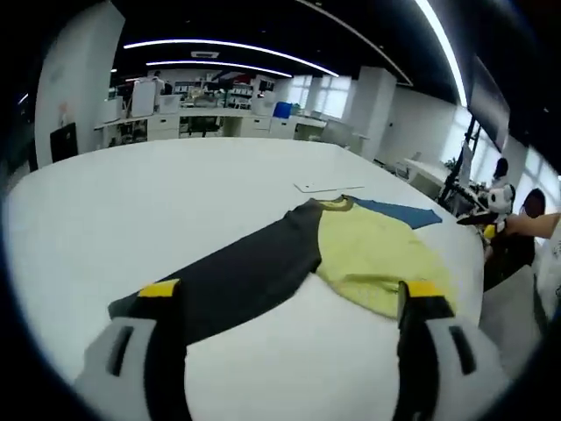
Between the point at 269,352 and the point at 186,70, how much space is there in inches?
287.56

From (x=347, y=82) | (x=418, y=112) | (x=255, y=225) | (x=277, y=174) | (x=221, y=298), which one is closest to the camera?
(x=221, y=298)

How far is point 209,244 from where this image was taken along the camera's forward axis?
27.9cm

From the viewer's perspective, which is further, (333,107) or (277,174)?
(333,107)

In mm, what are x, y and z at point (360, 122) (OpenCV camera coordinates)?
(1828, -2109, 4118)

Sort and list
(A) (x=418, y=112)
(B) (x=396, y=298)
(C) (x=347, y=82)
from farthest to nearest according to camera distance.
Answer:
(C) (x=347, y=82)
(A) (x=418, y=112)
(B) (x=396, y=298)

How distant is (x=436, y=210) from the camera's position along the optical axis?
26.14 inches

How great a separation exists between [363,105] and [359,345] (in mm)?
4984

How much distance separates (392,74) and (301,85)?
3.660 metres

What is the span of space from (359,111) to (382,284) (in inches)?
192.05

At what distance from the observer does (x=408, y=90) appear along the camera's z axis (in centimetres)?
381.0

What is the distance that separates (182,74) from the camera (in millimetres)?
4415

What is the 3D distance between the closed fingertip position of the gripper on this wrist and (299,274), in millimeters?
143

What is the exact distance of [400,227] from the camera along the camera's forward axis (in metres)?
0.430

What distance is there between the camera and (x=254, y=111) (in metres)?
2.406

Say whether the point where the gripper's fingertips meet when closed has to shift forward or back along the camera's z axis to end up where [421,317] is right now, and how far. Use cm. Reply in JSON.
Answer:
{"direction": "back", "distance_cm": 6.8}

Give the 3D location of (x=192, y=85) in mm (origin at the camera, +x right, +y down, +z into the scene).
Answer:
(-3290, -4092, 4705)

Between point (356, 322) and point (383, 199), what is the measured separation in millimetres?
496

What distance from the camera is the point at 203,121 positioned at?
110.10 inches

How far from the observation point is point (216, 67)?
4.828 meters

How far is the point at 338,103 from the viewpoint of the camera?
5.100 m

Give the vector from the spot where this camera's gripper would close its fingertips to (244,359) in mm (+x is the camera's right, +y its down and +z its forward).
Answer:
(-45, 115, 19)

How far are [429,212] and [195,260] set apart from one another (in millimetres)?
800

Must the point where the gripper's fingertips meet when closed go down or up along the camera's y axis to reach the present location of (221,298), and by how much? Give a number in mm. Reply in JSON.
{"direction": "down", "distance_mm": 67}

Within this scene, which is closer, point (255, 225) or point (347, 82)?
point (255, 225)

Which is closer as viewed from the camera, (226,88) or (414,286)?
(414,286)

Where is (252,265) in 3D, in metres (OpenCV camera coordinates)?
(-0.053, 0.089, 0.263)
